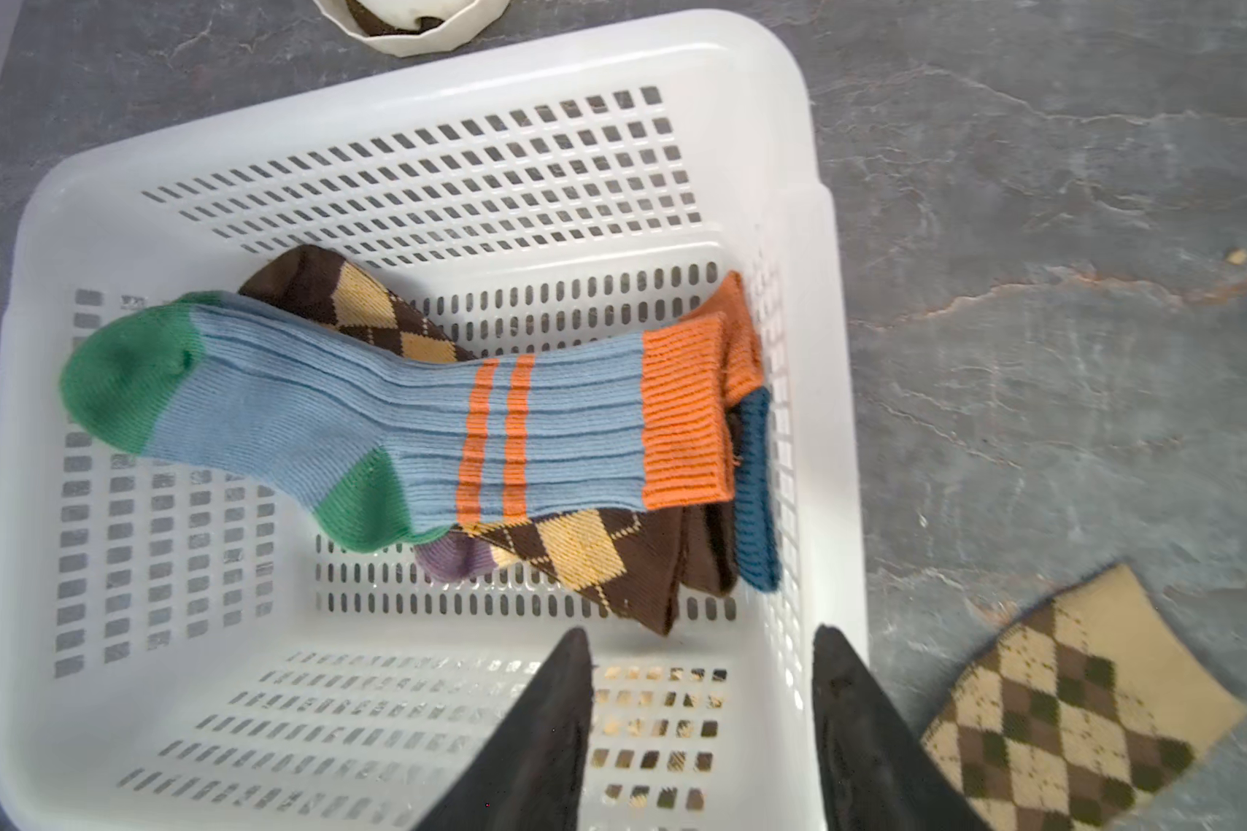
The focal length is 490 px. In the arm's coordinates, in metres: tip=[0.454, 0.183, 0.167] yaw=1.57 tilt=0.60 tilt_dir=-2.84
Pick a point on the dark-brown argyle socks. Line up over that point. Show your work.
Dark-brown argyle socks: at (600, 562)
Going straight down, the gripper lands at: (747, 553)
Error right in the picture ≈ -0.069 m
Error up in the picture ≈ -0.012 m
Picture right, in the arm's axes = (cos(yaw), sin(yaw)) = (cos(1.57), sin(1.57)) = (0.001, 1.000)
Picture up, in the arm's axes = (-sin(yaw), cos(yaw)) = (-1.000, 0.001)
Move = error right * picture right + error up * picture up = -0.069 * (0.001, 1.000) + (-0.012) * (-1.000, 0.001) = (0.012, -0.069) m
Goal = tip + move = (0.454, 0.183) + (0.012, -0.069) = (0.466, 0.114) m
Distance to move = sqrt(0.012^2 + (-0.069)^2) = 0.070 m
Lined up to begin with (within 0.02 m)? 0.070 >= 0.02, so no
